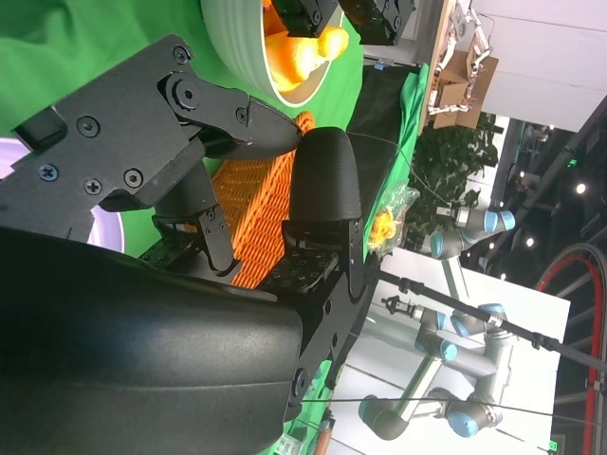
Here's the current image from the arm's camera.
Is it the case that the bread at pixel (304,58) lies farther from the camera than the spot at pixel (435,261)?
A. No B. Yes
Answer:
A.
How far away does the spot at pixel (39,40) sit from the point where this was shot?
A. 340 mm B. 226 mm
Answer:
B.
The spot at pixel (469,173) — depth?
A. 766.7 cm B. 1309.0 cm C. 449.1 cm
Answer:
C.
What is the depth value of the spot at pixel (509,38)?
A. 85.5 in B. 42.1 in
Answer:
A.
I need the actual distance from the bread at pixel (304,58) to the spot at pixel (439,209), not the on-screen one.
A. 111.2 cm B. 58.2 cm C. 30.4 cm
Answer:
A.
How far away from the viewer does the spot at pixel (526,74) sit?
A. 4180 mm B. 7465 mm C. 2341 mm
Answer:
C.
